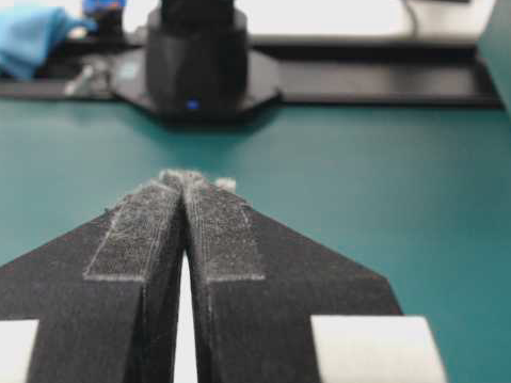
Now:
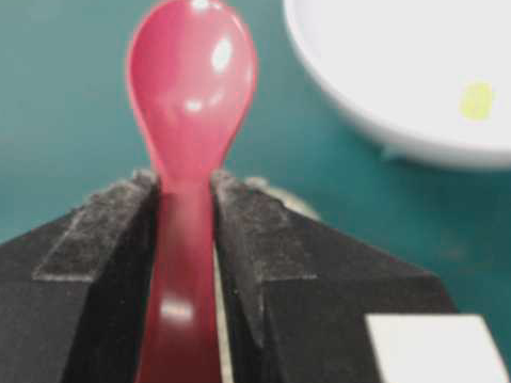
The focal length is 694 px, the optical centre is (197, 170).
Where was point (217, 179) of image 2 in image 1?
moved
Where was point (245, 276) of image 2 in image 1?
on the gripper
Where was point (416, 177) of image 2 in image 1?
out of view
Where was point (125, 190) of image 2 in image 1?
moved
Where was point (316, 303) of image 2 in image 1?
on the gripper
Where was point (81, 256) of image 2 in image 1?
on the gripper
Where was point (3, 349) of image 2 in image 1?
on the gripper
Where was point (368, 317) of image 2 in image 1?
on the gripper
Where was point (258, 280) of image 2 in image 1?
on the gripper
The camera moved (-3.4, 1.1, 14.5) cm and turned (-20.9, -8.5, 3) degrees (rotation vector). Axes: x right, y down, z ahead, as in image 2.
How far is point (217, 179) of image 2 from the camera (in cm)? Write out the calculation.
Same point in image 1: it moved, so can't triangulate
Estimated depth ≈ 14.7 cm
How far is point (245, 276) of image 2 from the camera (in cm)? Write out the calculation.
Same point in image 1: it moves with the camera, so can't triangulate
Estimated depth ≈ 10.2 cm
